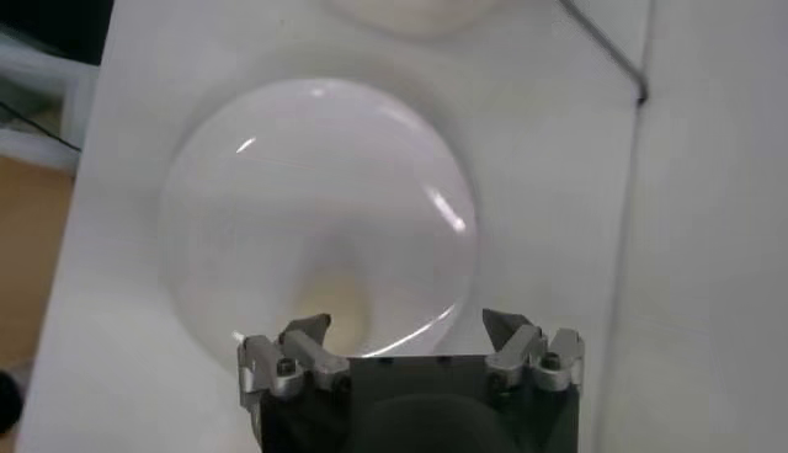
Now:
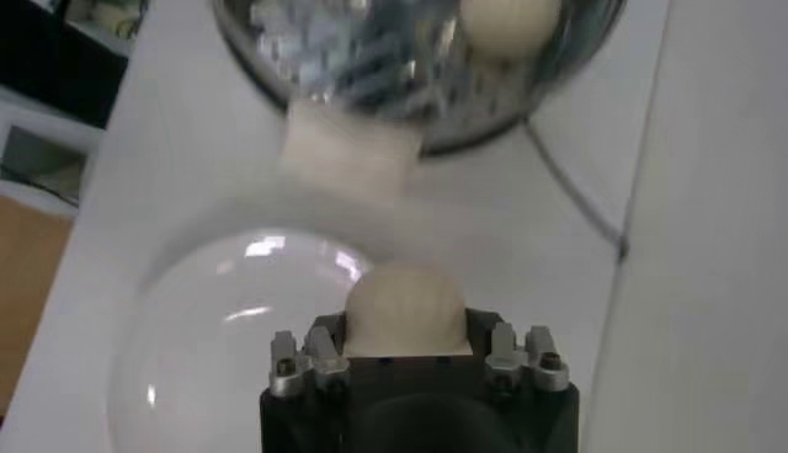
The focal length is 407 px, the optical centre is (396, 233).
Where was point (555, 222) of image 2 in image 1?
[577, 72]
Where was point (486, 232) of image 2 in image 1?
[513, 83]
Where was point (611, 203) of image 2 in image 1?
[627, 53]
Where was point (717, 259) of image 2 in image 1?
[745, 64]
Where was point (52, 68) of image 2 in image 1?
out of view
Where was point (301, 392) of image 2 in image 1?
on the gripper
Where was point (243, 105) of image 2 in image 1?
out of view
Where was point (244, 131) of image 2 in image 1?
out of view
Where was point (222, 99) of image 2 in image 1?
out of view
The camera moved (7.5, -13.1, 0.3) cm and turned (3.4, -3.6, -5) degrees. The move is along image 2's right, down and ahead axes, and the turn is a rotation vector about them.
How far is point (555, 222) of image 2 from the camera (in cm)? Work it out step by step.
Match in image 1: (577, 72)
Lens distortion: small
Corrected for the turn = (577, 72) rotated by (-3.4, 3.6, 5) degrees = (617, 112)
Disparity in y = 112 - 222 = -110 px
Pixels from centre = 112 - 233 = -121 px
Depth = (focal length × move down - pixels from centre × move ahead) / disparity = (407 × (-13.1) - (-121) × 0.3) / (-110) = (-5331.7 - (-36.3)) / (-110) = -5295.4 / (-110) = 48.1 cm
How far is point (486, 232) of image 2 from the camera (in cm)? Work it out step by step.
Match in image 1: (513, 83)
Lens distortion: small
Corrected for the turn = (513, 83) rotated by (-3.4, 3.6, 5) degrees = (550, 119)
Disparity in y = 119 - 232 = -113 px
Pixels from centre = 119 - 233 = -114 px
Depth = (focal length × move down - pixels from centre × move ahead) / disparity = (407 × (-13.1) - (-114) × 0.3) / (-113) = (-5331.7 - (-34.2)) / (-113) = -5297.5 / (-113) = 46.9 cm
